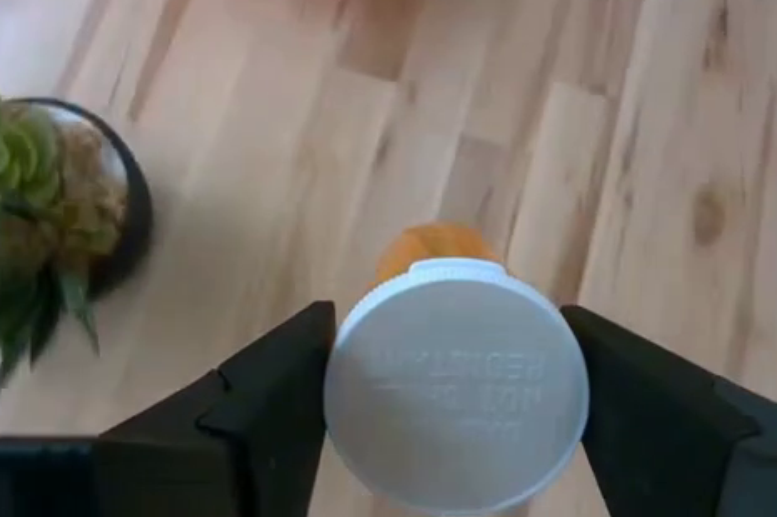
I want to know the distance between the gripper fingertips and the white cap at (459, 396).
~22 mm.
